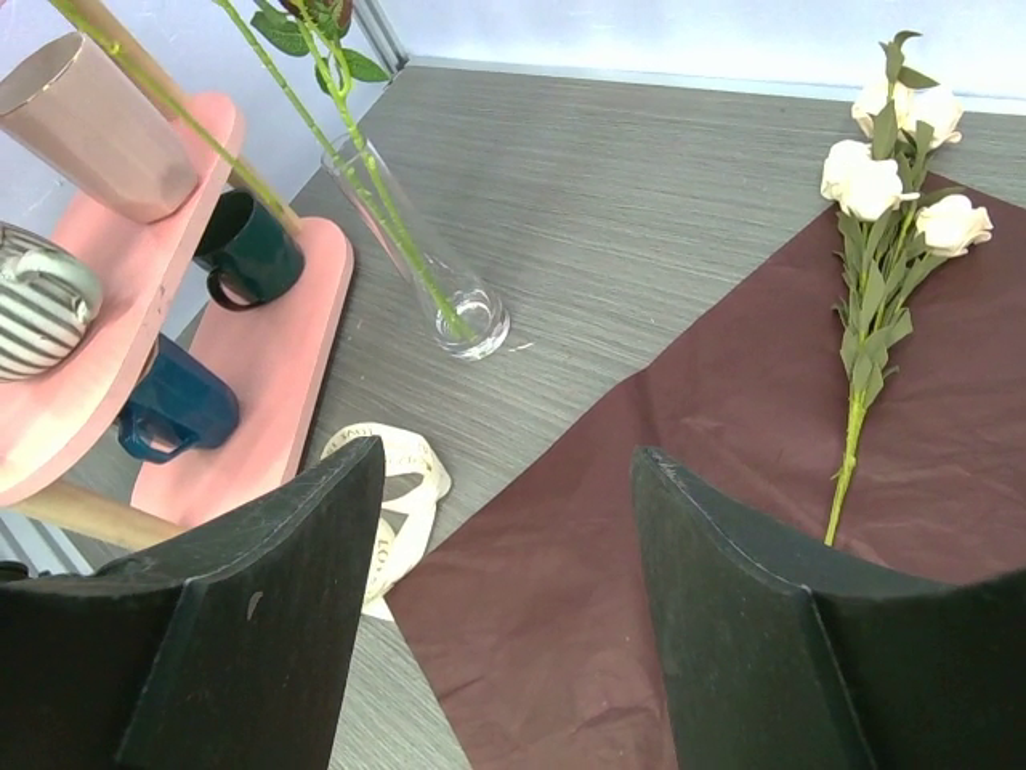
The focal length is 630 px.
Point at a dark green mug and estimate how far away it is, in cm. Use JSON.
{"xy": [254, 260], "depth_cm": 60.5}
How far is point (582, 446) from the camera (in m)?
0.47
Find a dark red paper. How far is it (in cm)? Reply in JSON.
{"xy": [521, 618], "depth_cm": 42.4}
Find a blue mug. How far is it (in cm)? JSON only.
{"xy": [180, 408], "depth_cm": 51.6}
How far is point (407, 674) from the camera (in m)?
0.44
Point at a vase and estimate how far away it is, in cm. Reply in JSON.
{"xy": [468, 320], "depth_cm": 53.5}
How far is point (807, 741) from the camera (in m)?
0.07
